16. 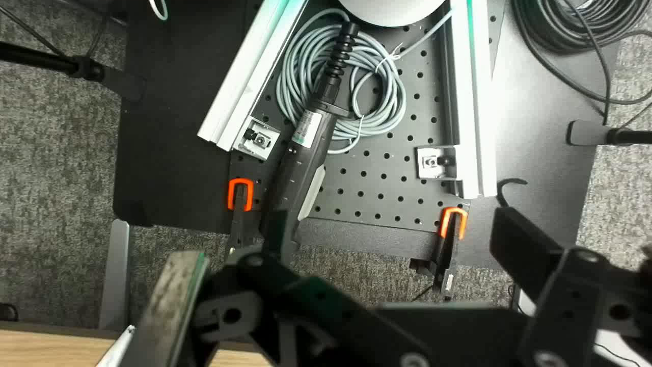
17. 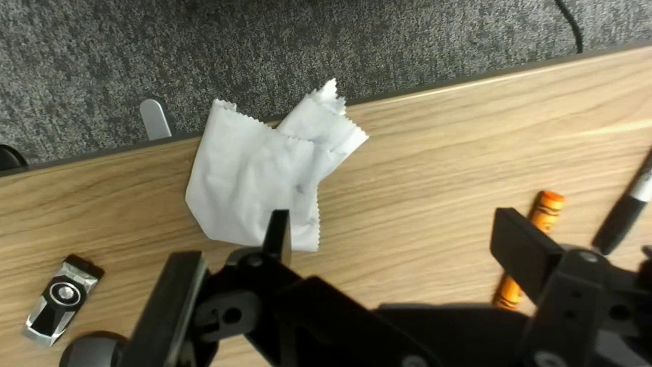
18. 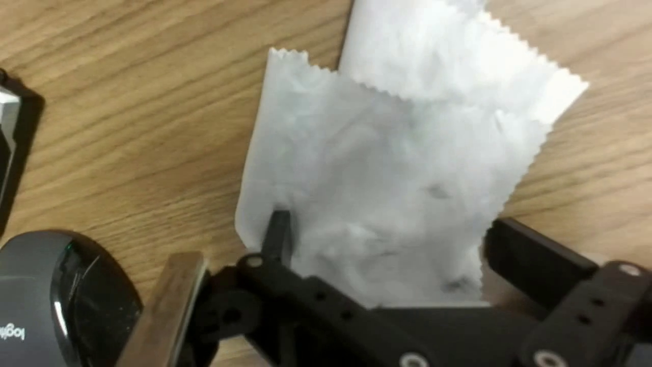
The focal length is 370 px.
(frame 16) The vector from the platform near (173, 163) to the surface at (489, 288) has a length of 45 inches.
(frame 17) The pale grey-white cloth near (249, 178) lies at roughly 10 inches from the camera.
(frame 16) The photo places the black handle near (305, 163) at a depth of 16 inches.
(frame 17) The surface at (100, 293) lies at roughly 12 inches from the camera.
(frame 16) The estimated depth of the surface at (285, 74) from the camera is 16 inches.
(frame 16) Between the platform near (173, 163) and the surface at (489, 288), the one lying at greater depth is the surface at (489, 288).
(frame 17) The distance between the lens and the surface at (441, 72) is 38 inches.
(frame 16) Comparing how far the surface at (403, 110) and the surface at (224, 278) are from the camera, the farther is the surface at (403, 110).
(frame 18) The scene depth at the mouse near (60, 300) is 6 inches.
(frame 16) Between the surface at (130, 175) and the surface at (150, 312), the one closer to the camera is the surface at (150, 312).
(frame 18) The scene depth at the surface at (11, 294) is 6 inches.
